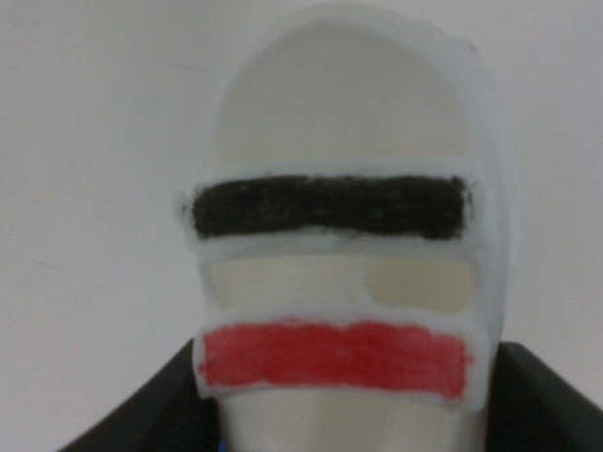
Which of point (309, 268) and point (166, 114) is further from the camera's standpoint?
point (166, 114)

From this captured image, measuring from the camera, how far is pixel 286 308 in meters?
0.09

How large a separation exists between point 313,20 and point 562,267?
0.422 ft

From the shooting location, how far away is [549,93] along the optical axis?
207 mm

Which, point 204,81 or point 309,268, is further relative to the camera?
point 204,81

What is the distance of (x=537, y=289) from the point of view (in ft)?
0.74

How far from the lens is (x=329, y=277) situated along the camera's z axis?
0.311 feet

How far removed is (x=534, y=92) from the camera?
207 millimetres

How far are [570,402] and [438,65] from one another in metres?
0.15

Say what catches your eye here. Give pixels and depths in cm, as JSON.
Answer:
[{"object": "shoe", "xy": [342, 215], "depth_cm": 9.4}]

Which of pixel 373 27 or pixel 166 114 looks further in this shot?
pixel 166 114

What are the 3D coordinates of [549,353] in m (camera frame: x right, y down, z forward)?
(0.096, 0.049, 0.230)

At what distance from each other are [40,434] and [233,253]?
0.772ft

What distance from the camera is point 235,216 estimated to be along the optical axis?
0.10 m

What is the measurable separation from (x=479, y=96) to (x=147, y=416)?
0.17m

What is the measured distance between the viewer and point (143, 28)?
0.23 m

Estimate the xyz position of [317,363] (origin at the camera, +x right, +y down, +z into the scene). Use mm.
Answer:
(2, 21, 90)

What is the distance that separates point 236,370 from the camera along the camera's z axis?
0.09 metres
